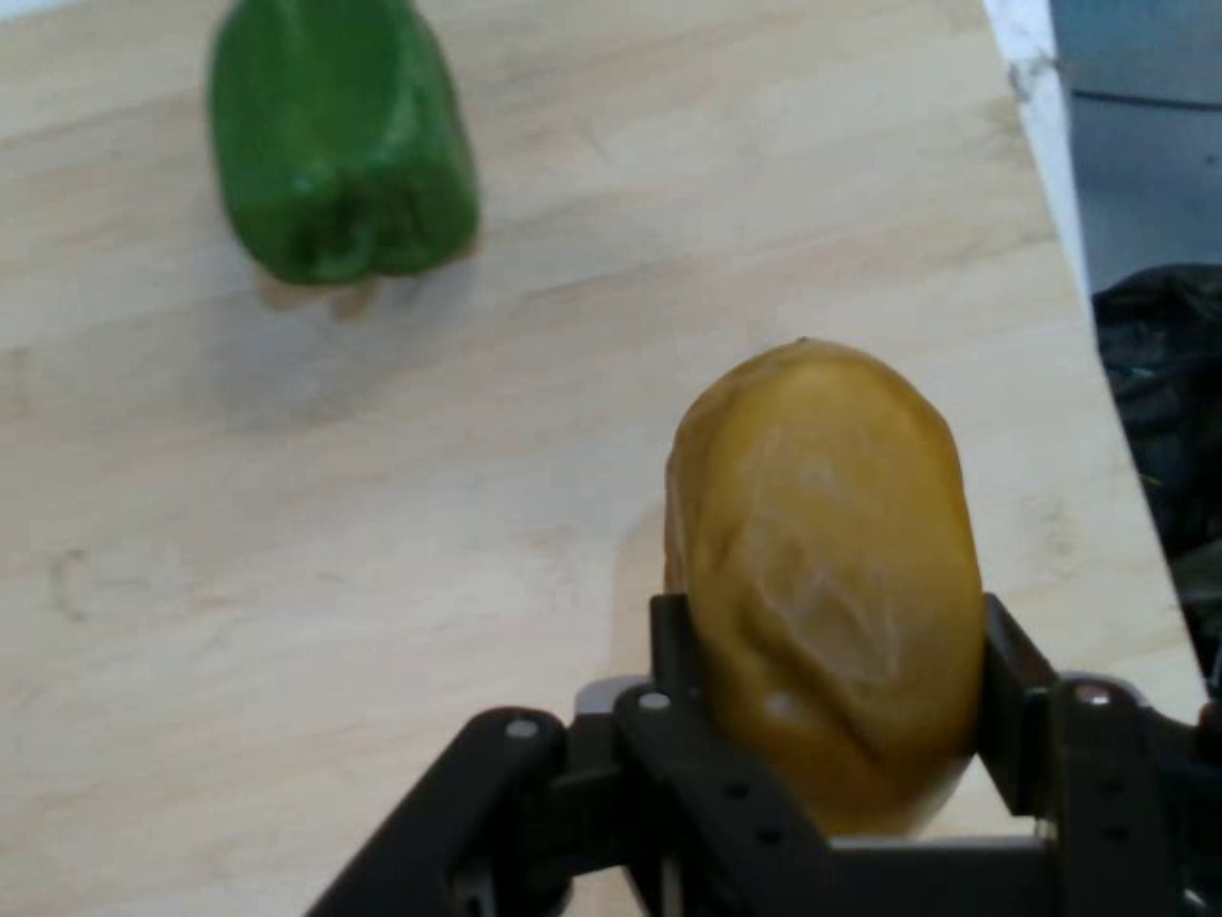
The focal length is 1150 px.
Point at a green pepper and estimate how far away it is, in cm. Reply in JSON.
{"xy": [340, 136], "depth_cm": 29.5}
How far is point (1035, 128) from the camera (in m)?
0.361
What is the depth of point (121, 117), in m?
0.386
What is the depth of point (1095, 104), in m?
1.158
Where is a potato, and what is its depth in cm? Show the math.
Location: (825, 572)
Opposite edges: (691, 615), (976, 562)
Size in pixels = √((976 − 691)² + (615 − 562)²) = 290 px
Physical size ≈ 4.3 cm
Depth = focal length × physical size / size in pixels = 1150 × 4.3 / 290 = 17.1 cm
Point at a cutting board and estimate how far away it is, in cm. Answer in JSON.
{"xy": [571, 421], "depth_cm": 34.6}
